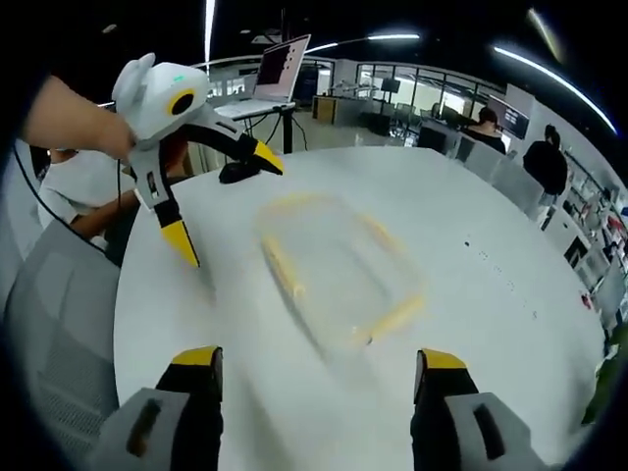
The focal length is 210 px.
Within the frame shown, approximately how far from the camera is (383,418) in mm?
138

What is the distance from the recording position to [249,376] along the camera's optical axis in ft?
0.538

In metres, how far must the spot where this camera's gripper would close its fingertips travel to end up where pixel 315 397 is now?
0.084

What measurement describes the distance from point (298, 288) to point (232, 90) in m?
5.496

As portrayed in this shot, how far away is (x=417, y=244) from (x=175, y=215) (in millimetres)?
329

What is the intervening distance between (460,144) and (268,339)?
189.7 centimetres

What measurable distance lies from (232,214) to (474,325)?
1.365 feet

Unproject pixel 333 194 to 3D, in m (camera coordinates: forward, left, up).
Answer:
(0.394, -0.033, 0.111)

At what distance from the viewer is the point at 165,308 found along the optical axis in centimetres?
20.2

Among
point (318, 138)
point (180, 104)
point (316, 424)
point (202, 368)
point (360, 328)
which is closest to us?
point (202, 368)

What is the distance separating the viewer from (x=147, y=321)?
0.185 meters

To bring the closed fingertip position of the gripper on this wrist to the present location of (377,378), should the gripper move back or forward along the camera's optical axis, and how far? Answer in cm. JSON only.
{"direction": "forward", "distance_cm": 4.0}

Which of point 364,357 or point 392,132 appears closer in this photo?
point 364,357

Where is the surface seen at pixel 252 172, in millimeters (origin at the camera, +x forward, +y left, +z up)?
(440, 148, 185)

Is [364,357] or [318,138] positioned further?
[318,138]

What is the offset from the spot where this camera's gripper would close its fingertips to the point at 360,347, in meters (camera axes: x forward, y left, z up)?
(0.064, -0.034, -0.043)

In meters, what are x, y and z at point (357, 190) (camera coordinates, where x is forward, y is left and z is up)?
(0.414, -0.087, 0.127)

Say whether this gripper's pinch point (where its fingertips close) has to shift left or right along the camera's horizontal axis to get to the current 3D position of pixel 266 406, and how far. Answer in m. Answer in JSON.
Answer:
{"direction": "left", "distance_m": 0.056}

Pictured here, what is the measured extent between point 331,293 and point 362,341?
68 mm

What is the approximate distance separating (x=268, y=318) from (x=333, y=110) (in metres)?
4.871

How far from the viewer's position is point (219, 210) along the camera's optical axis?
0.346m

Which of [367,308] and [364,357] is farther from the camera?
[367,308]

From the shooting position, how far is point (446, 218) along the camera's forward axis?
14.67 inches

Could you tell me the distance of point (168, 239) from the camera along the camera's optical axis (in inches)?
5.92

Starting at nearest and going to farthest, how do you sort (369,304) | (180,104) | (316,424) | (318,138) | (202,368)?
(202,368), (180,104), (316,424), (369,304), (318,138)

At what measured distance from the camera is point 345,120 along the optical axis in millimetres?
3995

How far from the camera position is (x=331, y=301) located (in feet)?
0.752
